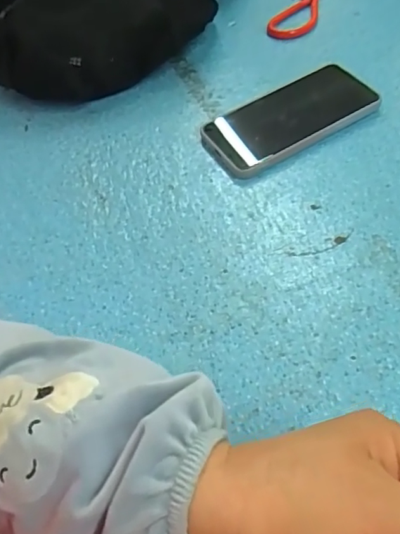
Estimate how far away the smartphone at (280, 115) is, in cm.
47.5
